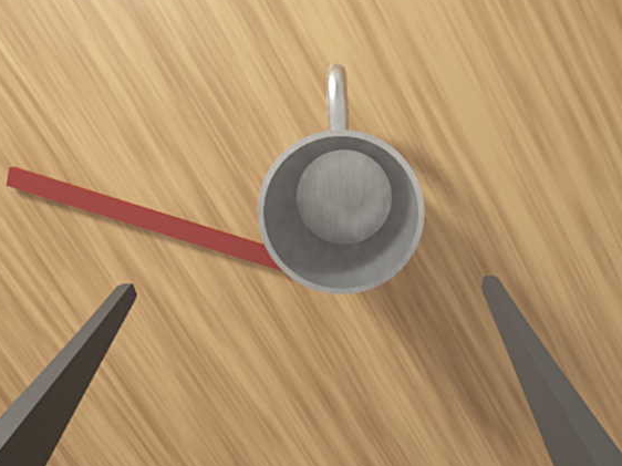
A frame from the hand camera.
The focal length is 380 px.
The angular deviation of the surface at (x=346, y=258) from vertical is 7 deg.
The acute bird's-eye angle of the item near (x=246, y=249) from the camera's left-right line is 17 deg.
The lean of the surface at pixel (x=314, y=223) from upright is 89 deg.
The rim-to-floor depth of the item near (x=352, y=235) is 2.4 inches.
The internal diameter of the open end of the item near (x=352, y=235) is 2.9 inches.
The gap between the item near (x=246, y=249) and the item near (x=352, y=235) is 0.7 inches.
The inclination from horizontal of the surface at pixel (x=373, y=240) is 81 deg.
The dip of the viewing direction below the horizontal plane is 76 deg.
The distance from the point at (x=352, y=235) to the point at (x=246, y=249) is 2.7 inches.
